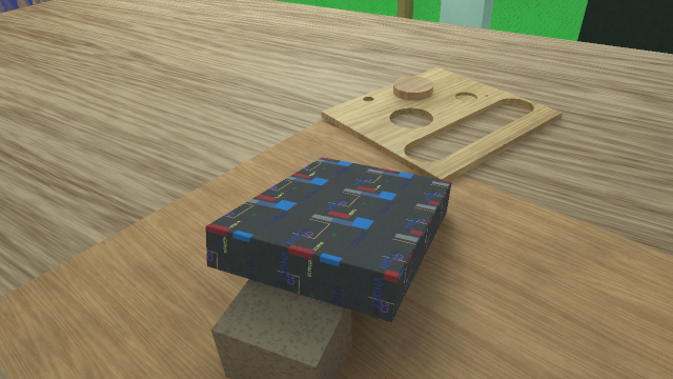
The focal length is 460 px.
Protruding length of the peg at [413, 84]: 1 cm
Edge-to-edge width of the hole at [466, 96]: 3 cm
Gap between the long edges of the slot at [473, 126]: 5 cm
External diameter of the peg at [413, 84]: 5 cm
